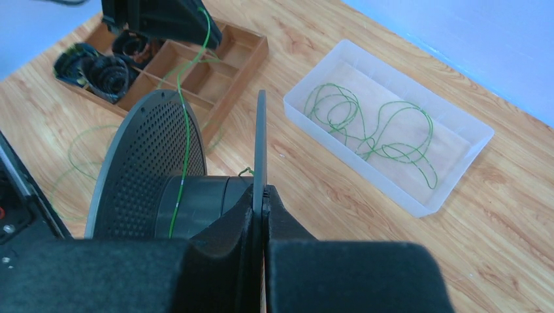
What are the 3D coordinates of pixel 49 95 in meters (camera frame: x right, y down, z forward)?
(-0.477, -0.126, 0.591)

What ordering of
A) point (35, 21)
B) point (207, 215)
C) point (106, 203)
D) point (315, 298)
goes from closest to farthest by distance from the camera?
point (315, 298) < point (106, 203) < point (207, 215) < point (35, 21)

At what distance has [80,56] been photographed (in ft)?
1.799

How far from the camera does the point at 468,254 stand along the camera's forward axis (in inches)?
16.48

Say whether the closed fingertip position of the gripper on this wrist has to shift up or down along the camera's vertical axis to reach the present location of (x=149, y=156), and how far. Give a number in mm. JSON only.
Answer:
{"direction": "up", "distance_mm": 18}

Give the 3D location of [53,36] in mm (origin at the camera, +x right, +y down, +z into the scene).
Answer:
(-539, -290, 679)

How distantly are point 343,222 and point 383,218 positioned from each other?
0.212 feet

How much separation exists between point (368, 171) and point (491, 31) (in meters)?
0.304

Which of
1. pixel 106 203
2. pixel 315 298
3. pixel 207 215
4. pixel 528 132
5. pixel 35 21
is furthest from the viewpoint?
pixel 35 21

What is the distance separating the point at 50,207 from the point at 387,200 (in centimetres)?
59.1

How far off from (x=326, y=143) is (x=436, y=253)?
239mm

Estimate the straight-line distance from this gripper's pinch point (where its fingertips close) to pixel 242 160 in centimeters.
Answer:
35.8

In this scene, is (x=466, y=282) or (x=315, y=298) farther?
(x=466, y=282)

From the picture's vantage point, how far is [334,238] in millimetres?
443

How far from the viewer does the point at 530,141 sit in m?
0.472

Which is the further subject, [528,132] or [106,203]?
[528,132]

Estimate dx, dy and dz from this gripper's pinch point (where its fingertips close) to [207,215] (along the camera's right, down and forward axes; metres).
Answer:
(-0.032, 0.015, 0.010)

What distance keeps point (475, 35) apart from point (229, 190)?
1.723ft

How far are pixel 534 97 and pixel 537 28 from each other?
12.2 cm

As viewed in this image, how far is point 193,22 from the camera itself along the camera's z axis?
27.7 cm

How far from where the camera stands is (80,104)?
57.6cm

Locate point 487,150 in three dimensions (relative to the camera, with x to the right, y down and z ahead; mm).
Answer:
(362, -8, 473)

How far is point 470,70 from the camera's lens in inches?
20.46

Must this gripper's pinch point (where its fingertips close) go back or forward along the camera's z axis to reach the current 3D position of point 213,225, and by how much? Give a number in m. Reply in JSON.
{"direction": "back", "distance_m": 0.058}

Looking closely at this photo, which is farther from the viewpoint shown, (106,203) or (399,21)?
(399,21)

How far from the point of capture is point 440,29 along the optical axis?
1.665ft

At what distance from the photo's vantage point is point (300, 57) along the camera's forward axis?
22.55 inches
